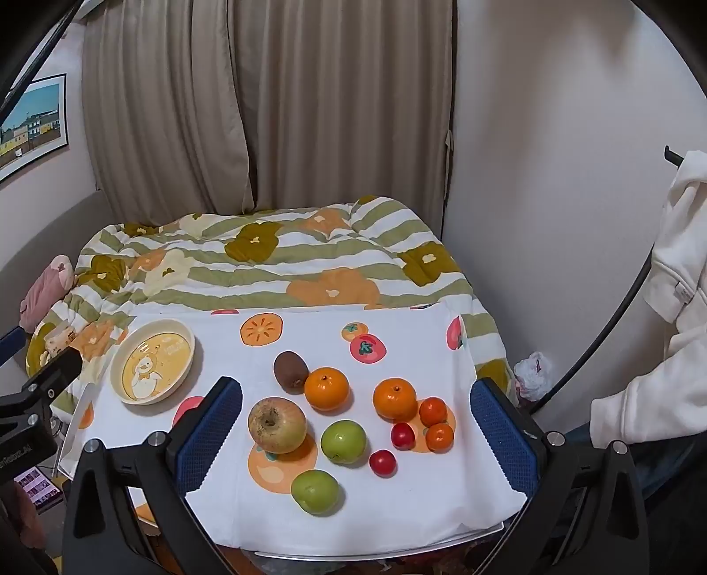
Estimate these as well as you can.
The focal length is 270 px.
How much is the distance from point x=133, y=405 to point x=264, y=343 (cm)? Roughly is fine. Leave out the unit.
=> 27
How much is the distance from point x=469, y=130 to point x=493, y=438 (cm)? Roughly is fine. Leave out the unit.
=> 132
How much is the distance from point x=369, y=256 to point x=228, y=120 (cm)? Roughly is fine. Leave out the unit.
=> 89
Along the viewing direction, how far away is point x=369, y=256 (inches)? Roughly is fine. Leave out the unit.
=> 36
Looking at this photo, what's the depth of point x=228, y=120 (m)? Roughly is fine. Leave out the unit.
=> 0.90
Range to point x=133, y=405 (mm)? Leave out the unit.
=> 317
